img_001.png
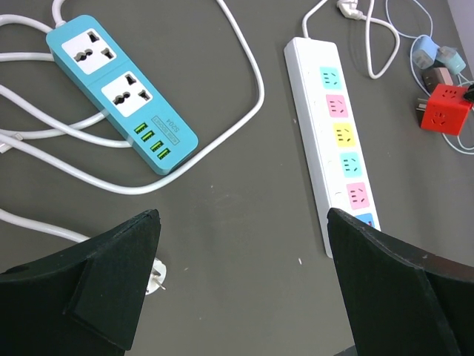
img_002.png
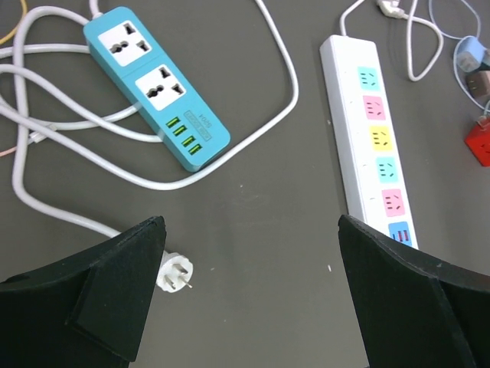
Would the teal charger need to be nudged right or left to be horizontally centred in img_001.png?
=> right
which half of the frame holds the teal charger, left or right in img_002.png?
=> left
